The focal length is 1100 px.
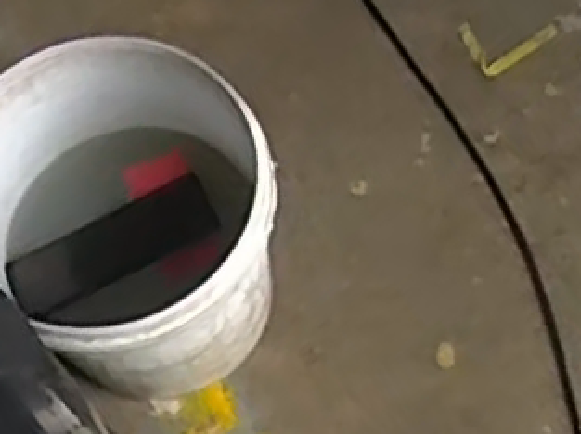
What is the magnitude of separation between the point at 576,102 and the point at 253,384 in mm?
625

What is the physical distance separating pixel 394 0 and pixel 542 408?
630 millimetres

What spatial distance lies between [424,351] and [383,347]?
0.053m

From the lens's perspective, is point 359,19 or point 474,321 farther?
point 359,19

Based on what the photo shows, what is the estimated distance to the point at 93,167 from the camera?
48.25 inches

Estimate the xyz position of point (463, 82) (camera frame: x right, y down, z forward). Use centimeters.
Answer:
(24.6, -19.2, 155.0)

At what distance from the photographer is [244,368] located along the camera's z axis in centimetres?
137.8

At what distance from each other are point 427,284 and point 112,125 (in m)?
0.461

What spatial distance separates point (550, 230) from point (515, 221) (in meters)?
0.050

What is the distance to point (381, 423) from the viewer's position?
1.350 metres

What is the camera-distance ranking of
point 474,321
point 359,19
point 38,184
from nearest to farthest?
1. point 38,184
2. point 474,321
3. point 359,19

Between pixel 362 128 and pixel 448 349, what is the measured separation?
33.6 centimetres

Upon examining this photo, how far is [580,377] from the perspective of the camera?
1.395m

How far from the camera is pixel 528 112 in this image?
5.117 feet

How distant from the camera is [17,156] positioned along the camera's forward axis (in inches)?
48.06

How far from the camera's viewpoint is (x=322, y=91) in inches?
61.13

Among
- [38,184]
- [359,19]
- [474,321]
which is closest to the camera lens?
[38,184]

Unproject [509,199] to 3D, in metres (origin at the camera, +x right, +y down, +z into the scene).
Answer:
(0.294, -0.024, 1.457)

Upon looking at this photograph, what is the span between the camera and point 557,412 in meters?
1.353

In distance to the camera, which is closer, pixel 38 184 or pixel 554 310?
pixel 38 184

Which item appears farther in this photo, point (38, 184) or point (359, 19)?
point (359, 19)

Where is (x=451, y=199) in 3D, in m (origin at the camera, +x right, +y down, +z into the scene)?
(0.215, -0.023, 1.454)

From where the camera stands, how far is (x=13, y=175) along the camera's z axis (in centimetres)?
122.3
